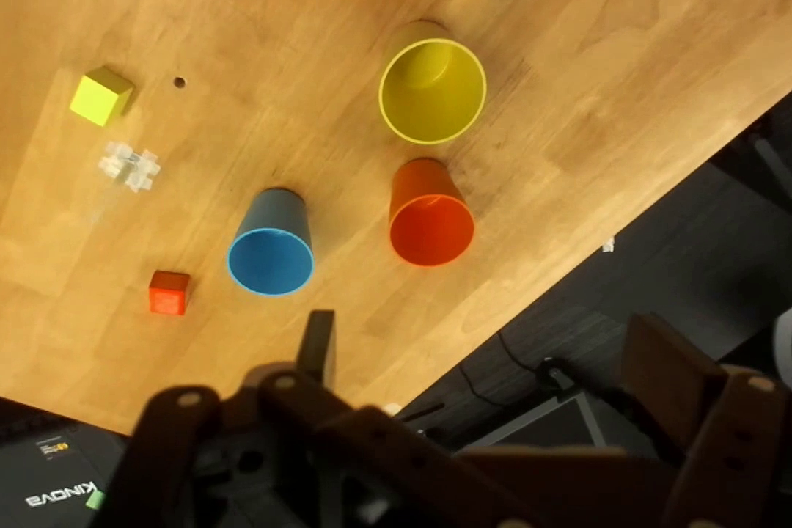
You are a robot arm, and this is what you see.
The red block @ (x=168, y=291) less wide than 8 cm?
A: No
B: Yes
B
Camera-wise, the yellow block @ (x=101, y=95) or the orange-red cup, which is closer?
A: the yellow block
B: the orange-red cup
A
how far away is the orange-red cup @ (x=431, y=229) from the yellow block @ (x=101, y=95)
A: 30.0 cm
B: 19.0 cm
A
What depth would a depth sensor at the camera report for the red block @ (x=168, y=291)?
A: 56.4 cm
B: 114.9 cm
A
